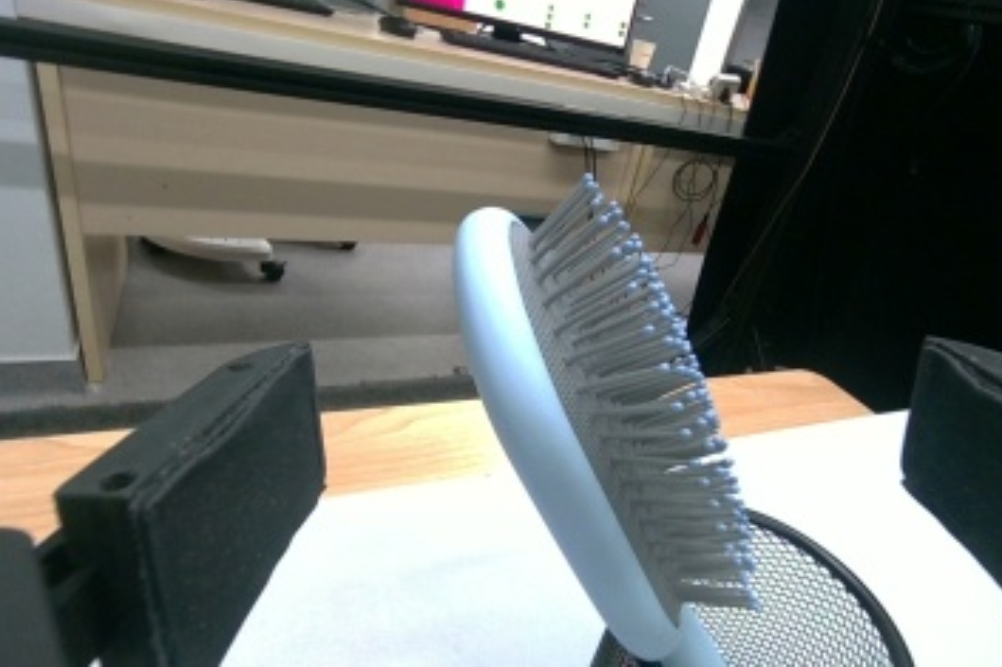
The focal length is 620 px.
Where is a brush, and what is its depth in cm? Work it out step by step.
Position in the image: (583, 361)
Endpoints: (516, 467), (708, 396)
Size in the image = √((708 − 516)² + (467 − 396)²) = 205 px
Physical size ≈ 4.0 cm
Distance from the camera = focal length × physical size ÷ size in the image = 620 × 4.0 ÷ 205 = 12.1 cm
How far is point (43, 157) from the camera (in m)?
1.008
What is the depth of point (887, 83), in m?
1.250
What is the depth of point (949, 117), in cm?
122.8
